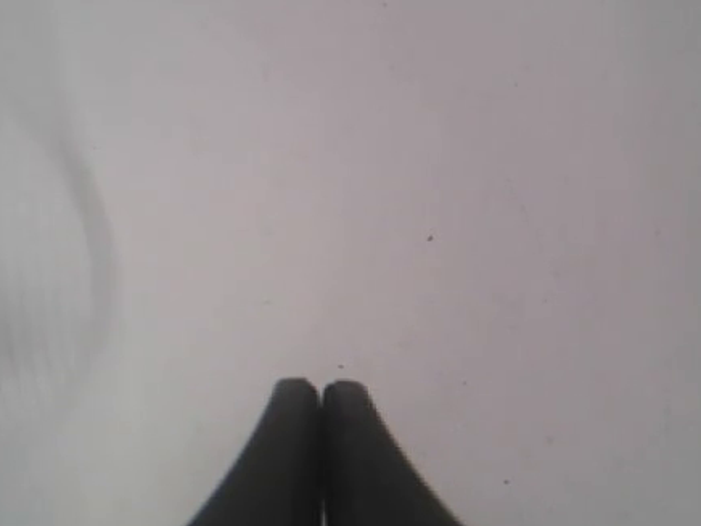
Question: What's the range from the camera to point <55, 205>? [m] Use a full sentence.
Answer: The distance from the camera to point <55, 205> is 0.247 m.

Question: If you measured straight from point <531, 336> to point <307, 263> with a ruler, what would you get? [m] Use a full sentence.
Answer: The 3D distance between point <531, 336> and point <307, 263> comes to 0.068 m.

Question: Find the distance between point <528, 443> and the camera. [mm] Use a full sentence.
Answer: The camera is separated from point <528, 443> by 233 mm.

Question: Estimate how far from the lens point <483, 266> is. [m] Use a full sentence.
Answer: In camera coordinates, point <483, 266> has a depth of 0.228 m.

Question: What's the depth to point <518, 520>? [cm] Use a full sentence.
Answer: From the lens, point <518, 520> is about 23.7 cm away.

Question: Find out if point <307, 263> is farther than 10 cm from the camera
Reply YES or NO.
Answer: YES.

